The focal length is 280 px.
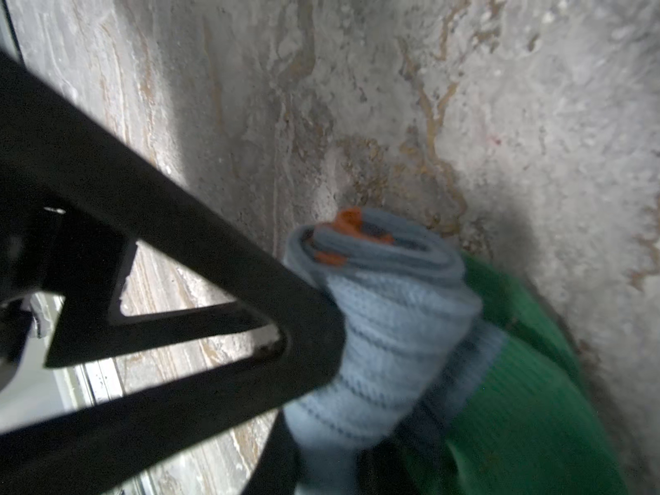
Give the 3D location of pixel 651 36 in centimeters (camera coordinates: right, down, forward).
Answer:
(7.3, -4.5, 6.3)

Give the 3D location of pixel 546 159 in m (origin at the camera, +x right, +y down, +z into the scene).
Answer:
(0.058, -0.022, 0.074)

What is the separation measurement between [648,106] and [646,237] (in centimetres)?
2.9

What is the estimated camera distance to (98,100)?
0.160 metres

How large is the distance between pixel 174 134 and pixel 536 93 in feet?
0.479

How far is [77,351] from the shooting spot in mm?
91

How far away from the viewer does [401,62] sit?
0.086 meters

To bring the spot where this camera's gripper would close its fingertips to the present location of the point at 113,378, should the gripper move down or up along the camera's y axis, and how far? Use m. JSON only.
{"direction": "down", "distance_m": 0.037}

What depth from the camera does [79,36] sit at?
15.9 centimetres

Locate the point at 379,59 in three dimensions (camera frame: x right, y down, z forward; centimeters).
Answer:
(1.6, -5.7, 8.9)

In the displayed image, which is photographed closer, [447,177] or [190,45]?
[447,177]

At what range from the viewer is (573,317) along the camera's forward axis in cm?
7.7

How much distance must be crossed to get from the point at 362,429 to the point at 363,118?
0.279 feet

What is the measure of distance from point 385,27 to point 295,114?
0.130 feet

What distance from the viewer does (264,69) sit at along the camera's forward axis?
108 mm

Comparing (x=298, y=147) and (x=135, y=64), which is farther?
(x=135, y=64)

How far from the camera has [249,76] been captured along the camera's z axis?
0.112 metres

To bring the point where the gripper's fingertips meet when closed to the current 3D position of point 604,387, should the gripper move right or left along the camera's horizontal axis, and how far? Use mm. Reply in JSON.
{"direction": "right", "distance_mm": 75}

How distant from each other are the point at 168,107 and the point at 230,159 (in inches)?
1.85

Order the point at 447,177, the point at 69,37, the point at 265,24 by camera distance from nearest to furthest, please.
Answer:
the point at 447,177, the point at 265,24, the point at 69,37

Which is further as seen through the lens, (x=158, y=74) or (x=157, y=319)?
(x=158, y=74)

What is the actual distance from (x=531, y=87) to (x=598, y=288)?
0.053 metres

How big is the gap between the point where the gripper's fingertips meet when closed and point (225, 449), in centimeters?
9.2

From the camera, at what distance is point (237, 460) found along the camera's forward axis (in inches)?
5.76

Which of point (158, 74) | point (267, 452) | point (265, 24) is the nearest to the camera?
point (267, 452)

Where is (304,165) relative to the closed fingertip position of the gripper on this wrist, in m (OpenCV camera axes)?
(-0.008, -0.078, 0.011)

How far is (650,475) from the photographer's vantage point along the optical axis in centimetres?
7.4
